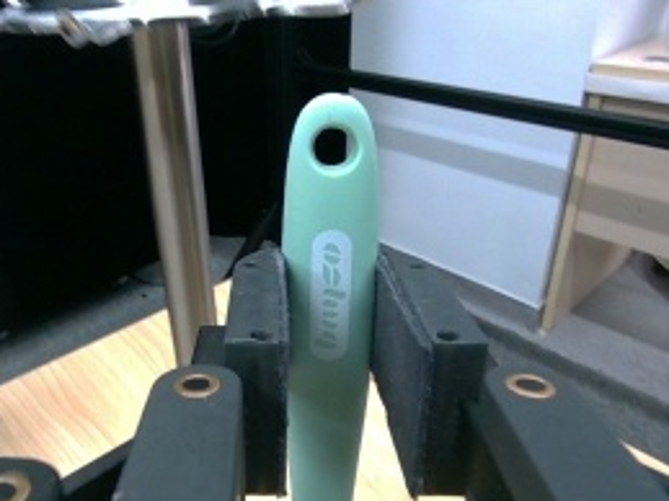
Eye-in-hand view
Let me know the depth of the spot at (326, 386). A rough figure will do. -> Approximately 0.11 m
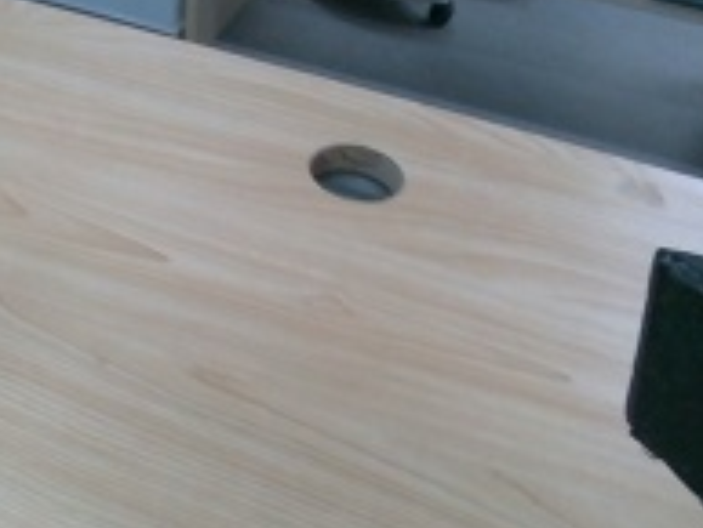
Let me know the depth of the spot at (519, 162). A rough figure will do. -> Approximately 0.46 m
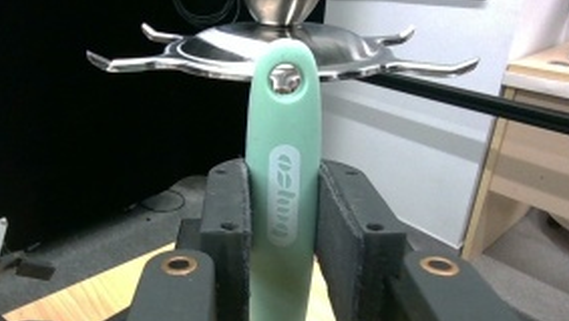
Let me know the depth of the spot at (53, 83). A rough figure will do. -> Approximately 1.36 m
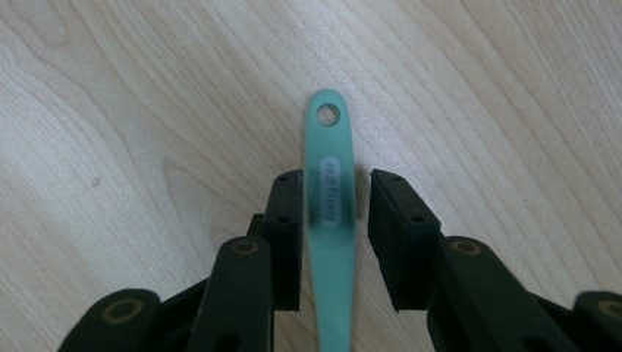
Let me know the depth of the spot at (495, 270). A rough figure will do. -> Approximately 0.06 m
